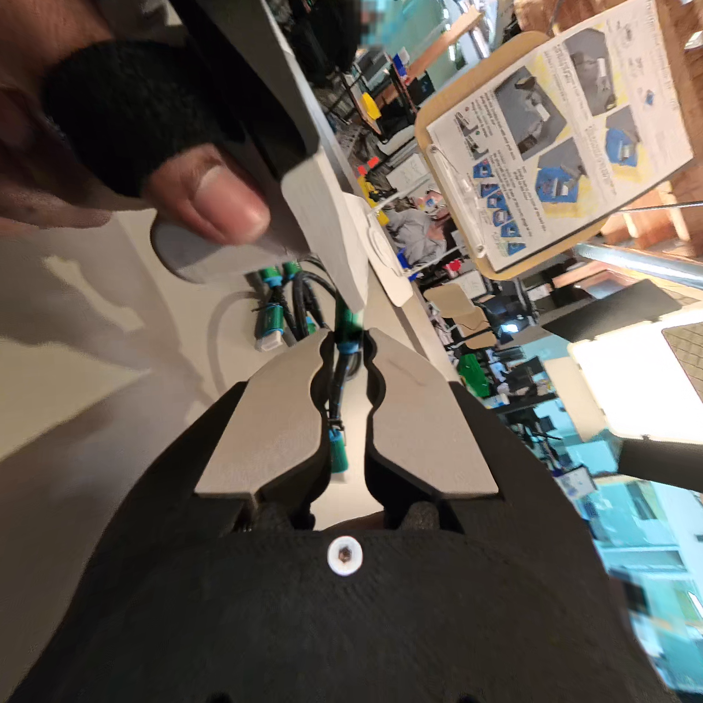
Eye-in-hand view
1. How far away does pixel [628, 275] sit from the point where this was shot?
about 4.632 metres
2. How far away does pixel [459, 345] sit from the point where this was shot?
about 2.369 metres
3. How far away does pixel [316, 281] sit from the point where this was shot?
about 0.340 metres
